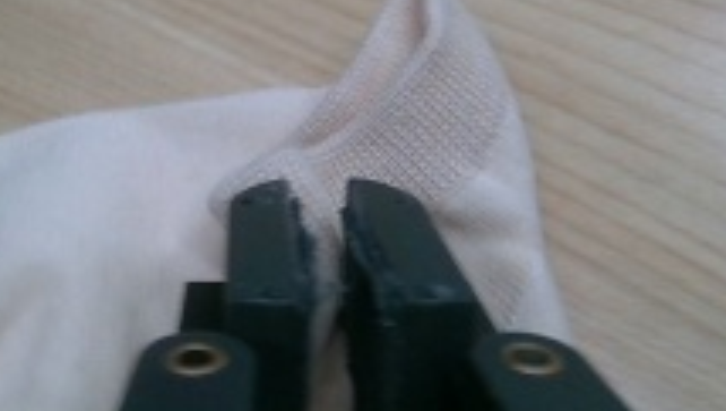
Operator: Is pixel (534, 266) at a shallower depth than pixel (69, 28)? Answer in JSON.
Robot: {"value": true}
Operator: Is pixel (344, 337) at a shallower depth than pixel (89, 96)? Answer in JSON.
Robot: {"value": true}
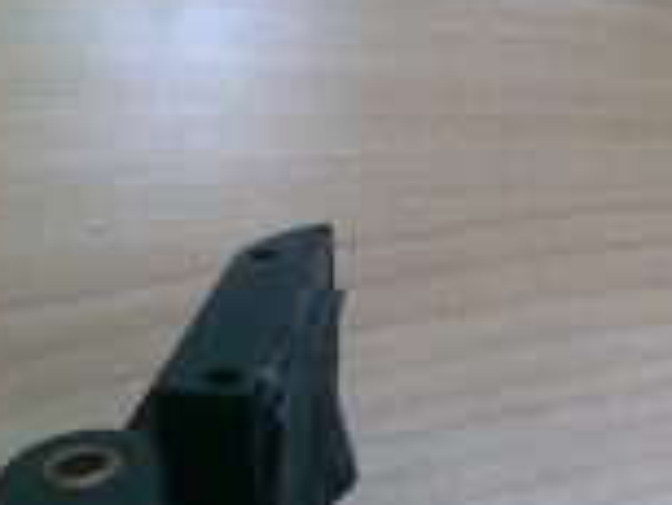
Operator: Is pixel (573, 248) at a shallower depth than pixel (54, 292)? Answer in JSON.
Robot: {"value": false}
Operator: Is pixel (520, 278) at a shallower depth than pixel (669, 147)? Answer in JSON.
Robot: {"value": true}
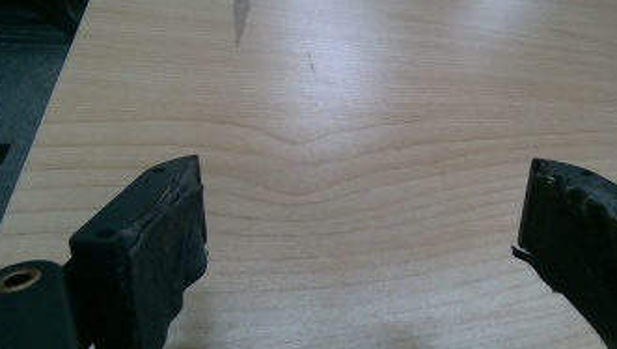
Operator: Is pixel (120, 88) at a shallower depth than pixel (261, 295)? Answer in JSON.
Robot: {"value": false}
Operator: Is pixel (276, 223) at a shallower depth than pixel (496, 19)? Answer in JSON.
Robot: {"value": true}
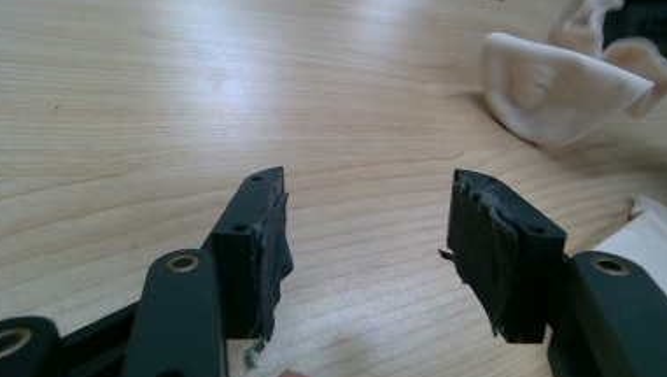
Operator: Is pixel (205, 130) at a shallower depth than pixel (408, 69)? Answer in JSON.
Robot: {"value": true}
